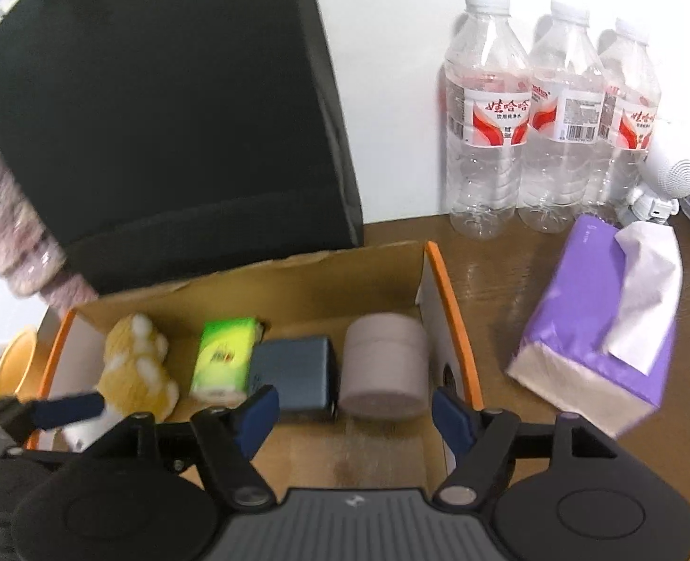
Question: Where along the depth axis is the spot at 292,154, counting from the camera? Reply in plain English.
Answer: Estimated at 18.1 cm.

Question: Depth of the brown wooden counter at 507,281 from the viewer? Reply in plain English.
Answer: It's roughly 27.9 cm from the lens.

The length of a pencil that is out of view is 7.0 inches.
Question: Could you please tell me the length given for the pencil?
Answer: 7.0 inches

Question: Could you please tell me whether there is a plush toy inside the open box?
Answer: Yes, there is.

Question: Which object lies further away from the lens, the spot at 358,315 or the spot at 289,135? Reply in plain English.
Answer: I think the spot at 358,315.

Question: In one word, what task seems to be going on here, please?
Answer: Sorting

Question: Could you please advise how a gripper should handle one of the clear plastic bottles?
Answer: Please grip it gently around the middle so that the thin plastic doesn't crumple.

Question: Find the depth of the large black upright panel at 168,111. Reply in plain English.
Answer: Looks like 15.6 cm.

